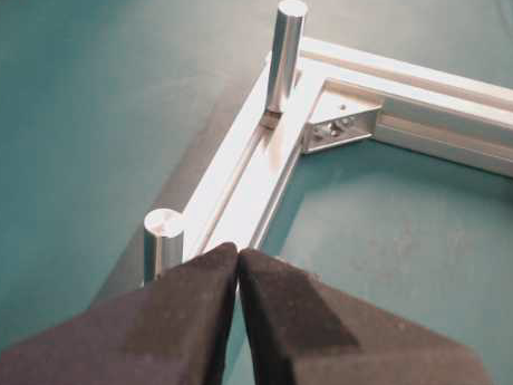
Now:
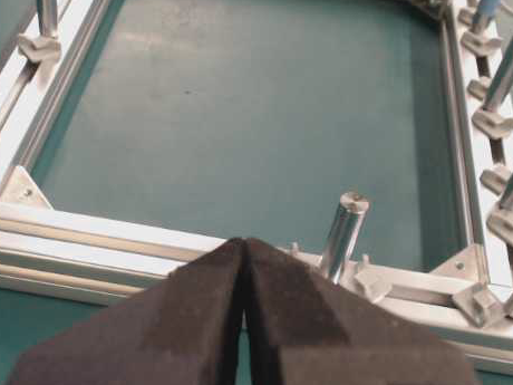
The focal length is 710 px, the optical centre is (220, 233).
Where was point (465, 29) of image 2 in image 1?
out of view
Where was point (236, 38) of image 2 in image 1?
[482, 309]
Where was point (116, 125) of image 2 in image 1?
out of view
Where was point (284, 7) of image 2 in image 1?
out of view
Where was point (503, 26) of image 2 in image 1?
out of view
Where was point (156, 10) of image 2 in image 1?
[348, 236]
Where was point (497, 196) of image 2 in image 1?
out of view
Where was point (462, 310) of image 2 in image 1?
out of view
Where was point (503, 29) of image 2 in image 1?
out of view
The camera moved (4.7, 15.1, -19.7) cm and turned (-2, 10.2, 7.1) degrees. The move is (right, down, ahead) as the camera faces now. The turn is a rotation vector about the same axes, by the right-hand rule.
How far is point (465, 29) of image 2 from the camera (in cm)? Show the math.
Match in image 1: out of view, so can't triangulate
Depth by eye ~ 49.6 cm
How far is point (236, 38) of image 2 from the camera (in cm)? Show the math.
Match in image 1: (482, 309)
Lens distortion: small
Corrected for the turn = (482, 309) rotated by (2, -10.2, -7.1) degrees = (351, 257)
Parallax in y = 257 - 38 = 219 px
Pixels from centre = 257 - 233 = 24 px
Depth = (focal length * move down - pixels from centre * move ahead) / parallax = (710 * 15.1 - 24 * (-19.7)) / 219 = (10721 - (-472.8)) / 219 = 11193.8 / 219 = 51.1 cm
